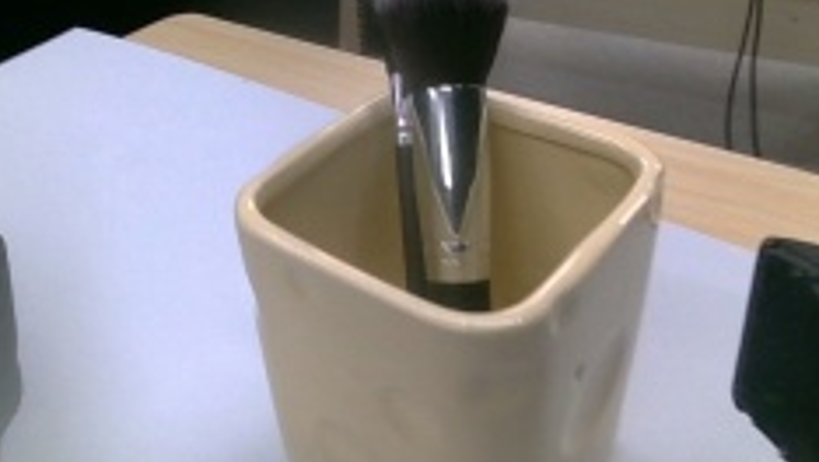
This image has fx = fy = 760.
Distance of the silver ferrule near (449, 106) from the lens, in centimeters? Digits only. 19.4
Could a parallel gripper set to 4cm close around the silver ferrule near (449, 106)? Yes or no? Yes
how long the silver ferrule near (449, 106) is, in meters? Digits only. 0.050
